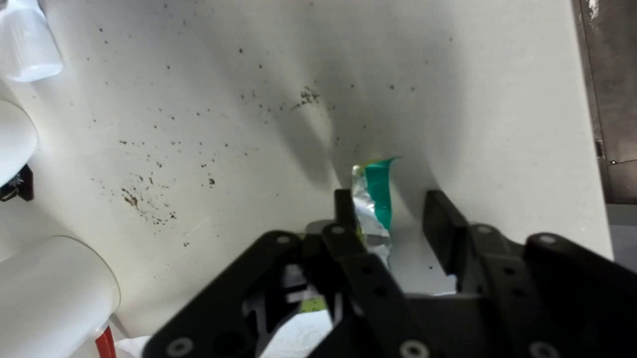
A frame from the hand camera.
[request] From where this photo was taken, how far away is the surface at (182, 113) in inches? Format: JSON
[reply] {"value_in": 7.6}
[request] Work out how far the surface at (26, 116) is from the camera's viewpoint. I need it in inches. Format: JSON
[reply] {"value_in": 8.9}
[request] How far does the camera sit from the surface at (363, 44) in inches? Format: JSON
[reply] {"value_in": 6.0}
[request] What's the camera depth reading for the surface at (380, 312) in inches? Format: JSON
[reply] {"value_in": 3.2}
